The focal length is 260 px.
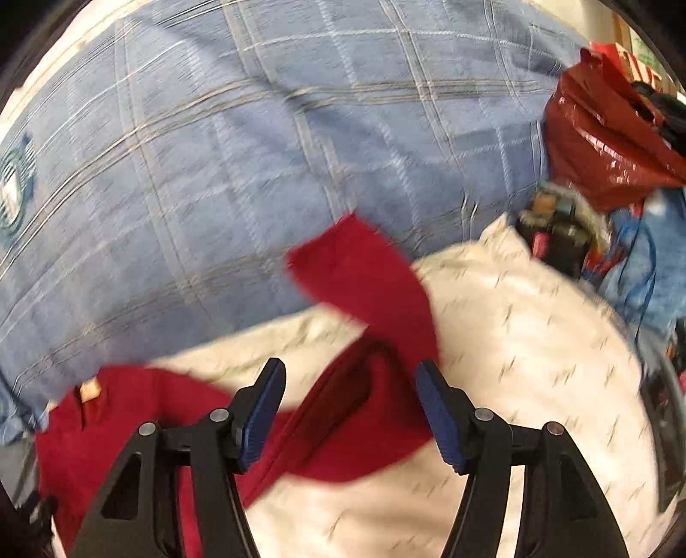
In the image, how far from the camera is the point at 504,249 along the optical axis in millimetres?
266

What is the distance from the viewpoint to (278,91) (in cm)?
16.4

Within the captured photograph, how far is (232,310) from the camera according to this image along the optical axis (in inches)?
9.40

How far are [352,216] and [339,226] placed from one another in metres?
0.014

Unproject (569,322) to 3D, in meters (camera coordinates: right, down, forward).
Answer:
(0.207, 0.028, 0.180)

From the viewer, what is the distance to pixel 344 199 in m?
0.214

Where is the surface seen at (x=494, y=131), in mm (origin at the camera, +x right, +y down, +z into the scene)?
(165, -183, 221)

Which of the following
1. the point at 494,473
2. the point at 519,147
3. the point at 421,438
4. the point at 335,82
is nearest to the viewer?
the point at 494,473

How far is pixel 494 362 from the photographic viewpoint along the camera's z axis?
179 mm

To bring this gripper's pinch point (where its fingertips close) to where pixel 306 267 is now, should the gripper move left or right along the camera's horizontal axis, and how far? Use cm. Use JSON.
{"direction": "left", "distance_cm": 3.4}

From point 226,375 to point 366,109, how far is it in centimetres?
27.5

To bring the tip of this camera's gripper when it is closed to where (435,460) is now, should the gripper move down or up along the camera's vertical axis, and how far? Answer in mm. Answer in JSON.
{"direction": "down", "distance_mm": 74}

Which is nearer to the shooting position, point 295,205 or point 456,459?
point 456,459

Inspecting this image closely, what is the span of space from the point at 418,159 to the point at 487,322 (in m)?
0.159

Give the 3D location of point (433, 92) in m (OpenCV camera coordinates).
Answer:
(0.085, -0.200, 0.195)

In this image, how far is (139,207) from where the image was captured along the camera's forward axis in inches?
6.82

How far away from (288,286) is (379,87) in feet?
0.680

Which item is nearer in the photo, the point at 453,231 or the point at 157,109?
the point at 157,109

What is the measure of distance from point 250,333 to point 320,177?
16.4 centimetres

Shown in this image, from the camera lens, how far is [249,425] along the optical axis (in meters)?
0.069

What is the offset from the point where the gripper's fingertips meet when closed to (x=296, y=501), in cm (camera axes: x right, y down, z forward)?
(-3.6, 10.5, 0.5)

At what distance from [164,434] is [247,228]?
17.9 cm

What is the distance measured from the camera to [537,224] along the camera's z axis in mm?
256

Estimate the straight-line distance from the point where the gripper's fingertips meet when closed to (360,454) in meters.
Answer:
0.066

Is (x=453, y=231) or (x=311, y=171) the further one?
(x=453, y=231)

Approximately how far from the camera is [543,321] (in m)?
0.189

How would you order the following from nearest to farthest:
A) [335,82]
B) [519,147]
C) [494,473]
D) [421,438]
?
1. [494,473]
2. [421,438]
3. [335,82]
4. [519,147]
